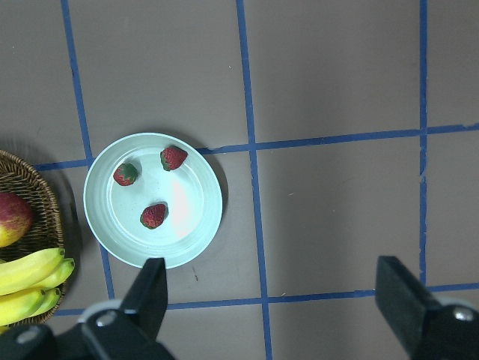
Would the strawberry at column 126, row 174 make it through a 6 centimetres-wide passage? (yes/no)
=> Yes.
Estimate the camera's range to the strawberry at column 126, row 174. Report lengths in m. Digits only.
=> 0.478
